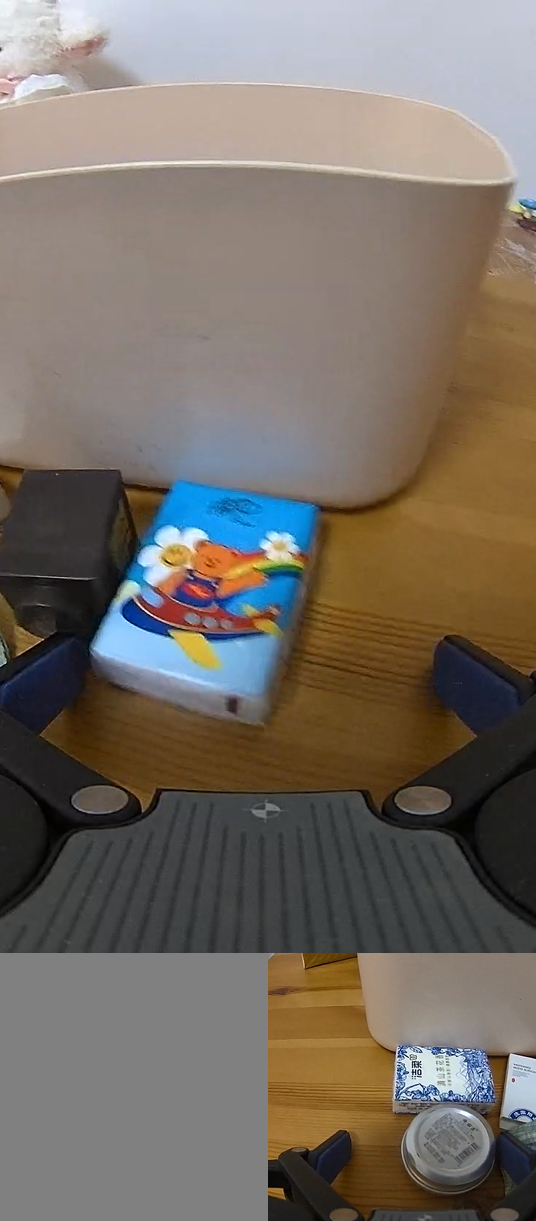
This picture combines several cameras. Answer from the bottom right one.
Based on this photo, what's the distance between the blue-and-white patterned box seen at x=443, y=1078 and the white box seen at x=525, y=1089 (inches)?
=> Approximately 2.3 in
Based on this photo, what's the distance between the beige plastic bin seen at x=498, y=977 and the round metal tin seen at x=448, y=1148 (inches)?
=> Approximately 3.9 in
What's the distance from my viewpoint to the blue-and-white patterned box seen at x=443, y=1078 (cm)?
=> Approximately 17.0 cm
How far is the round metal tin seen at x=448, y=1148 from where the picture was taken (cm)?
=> Approximately 13.9 cm
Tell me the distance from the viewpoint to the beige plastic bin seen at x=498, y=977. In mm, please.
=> Approximately 146 mm
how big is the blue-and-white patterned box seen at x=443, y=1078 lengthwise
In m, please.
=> Approximately 0.063 m
